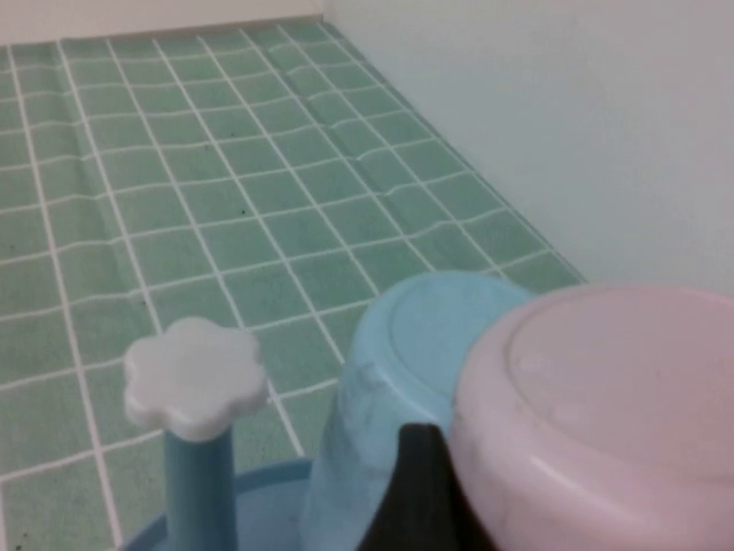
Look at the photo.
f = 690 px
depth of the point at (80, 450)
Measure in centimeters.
32 centimetres.
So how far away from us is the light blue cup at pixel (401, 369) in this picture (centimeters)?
18 centimetres.
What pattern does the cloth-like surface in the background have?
It is green with a grid of white lines.
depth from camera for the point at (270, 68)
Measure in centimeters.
65 centimetres.
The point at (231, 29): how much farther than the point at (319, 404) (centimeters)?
35 centimetres.
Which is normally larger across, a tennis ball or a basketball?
A basketball is normally larger across than a tennis ball.
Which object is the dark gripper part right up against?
It is right up against the pink, round, cup-like object.
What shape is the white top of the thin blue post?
A rounded flower shape
